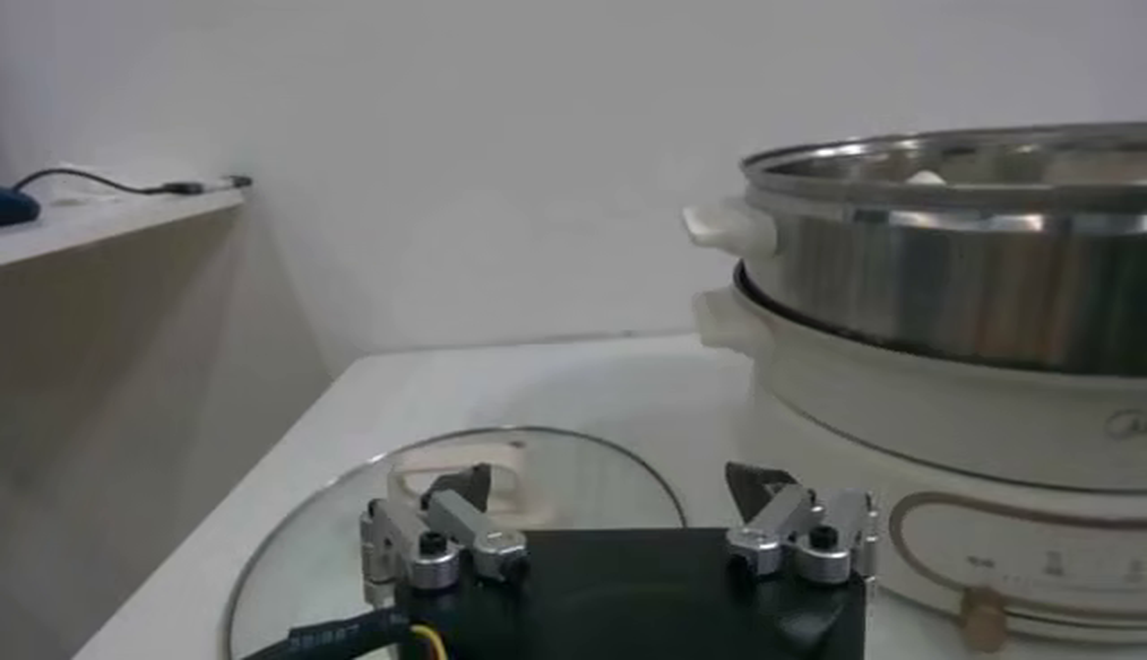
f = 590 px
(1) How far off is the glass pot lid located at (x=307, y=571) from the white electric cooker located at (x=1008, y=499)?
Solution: About 39.0 centimetres
